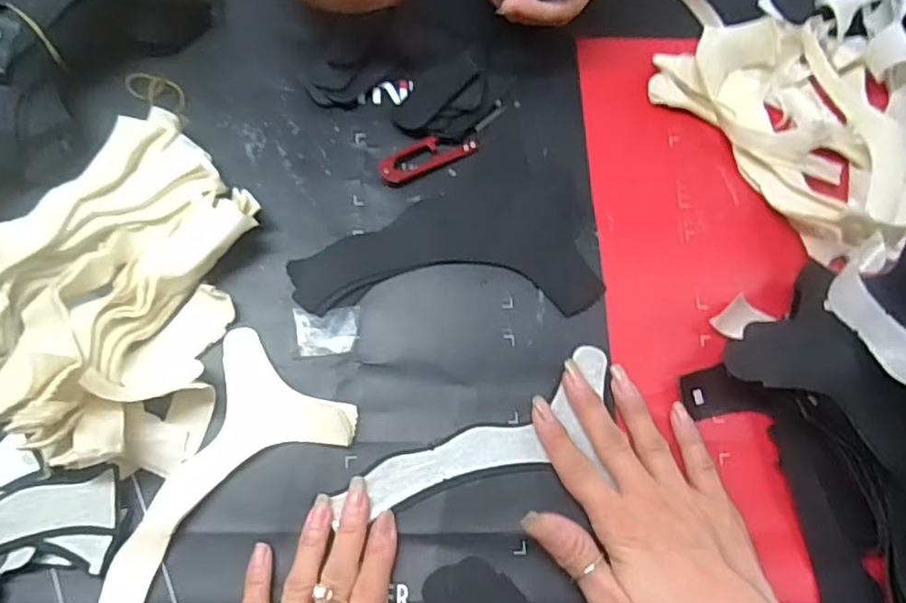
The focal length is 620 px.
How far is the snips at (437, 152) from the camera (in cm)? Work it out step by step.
Edges: (378, 171), (502, 112)
Physical span ≈ 9.4 cm
Span in pixels = √((502 − 378)² + (171 − 112)²) = 137 px
Distance from the camera = focal length × physical span ÷ span in pixels = 620 × 9.4 ÷ 137 = 42.5 cm
